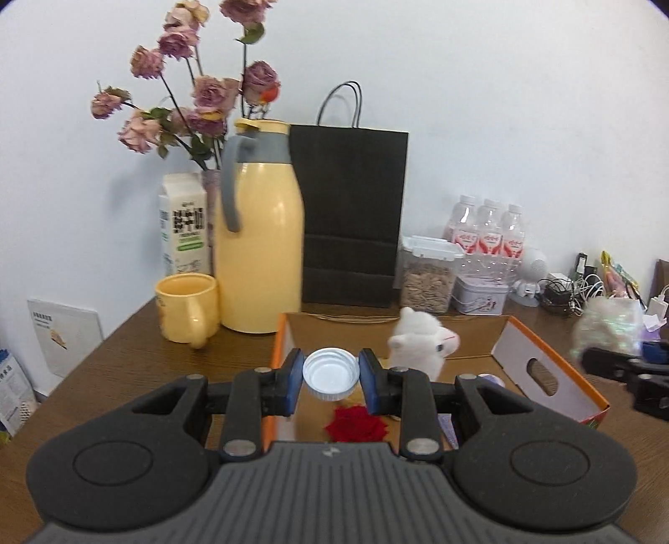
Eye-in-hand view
Q: Suppose the photo fades out column by column, beginning on the right. Is the yellow mug gone before the middle of the picture?
A: no
Q: Would the camera flash's light be weaker by the time it reached the white cap at (330, 373) than at the tall yellow jug?
A: no
Q: To make the tall yellow jug as far from the camera as the white cap at (330, 373), which way would the tall yellow jug need to move, toward the camera or away from the camera?
A: toward the camera
Q: If the yellow mug slid into the white cap at (330, 373), which way would the white cap at (330, 373) get knocked from the camera's view, right or left?
A: right
Q: If the image is read out row by row starting from the top, is the tall yellow jug reached after the white cap at (330, 373)?
A: no
